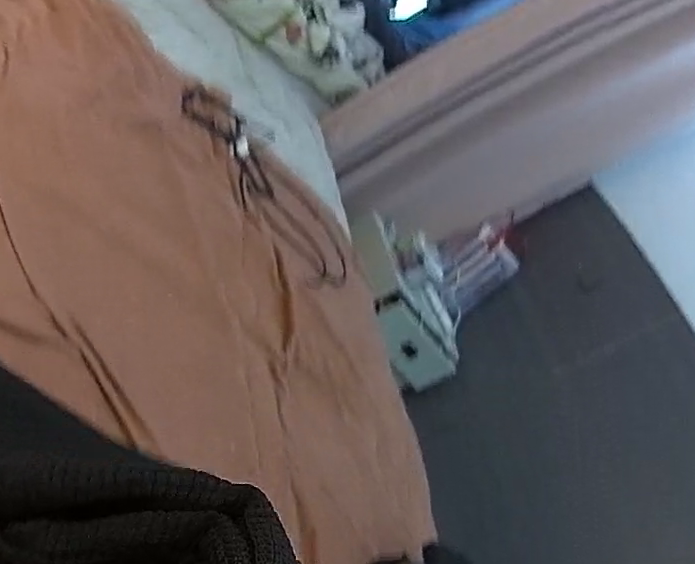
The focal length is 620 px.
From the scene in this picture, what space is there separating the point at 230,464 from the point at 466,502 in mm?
1297

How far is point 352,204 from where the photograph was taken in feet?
6.14

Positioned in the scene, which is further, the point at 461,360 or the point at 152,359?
the point at 461,360

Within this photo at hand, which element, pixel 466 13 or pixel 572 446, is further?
pixel 466 13

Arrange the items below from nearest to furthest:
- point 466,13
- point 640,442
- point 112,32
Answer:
point 112,32 → point 640,442 → point 466,13

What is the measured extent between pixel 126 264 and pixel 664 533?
147.4 cm

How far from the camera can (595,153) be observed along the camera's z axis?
1911mm

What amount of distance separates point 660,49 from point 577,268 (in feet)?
2.59

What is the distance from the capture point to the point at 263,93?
132.8cm

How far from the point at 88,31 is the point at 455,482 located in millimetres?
1500

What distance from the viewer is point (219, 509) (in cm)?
11.0

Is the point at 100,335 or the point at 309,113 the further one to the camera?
the point at 309,113

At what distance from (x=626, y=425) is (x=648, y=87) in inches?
41.72

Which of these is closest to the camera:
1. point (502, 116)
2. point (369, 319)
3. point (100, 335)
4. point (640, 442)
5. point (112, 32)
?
point (100, 335)

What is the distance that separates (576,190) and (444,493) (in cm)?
117.6

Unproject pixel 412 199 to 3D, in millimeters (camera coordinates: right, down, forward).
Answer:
(206, -261, 1918)

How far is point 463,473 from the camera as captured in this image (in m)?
1.71

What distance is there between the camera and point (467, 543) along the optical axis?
1.58 m

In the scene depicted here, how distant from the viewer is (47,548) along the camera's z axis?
0.355ft

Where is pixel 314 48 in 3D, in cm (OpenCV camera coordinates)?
(-7.0, -66.1, 164.6)

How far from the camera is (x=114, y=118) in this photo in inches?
24.97

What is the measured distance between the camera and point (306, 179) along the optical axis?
1219 millimetres

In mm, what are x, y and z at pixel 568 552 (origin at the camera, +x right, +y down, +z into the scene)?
(609, 671, 1437)
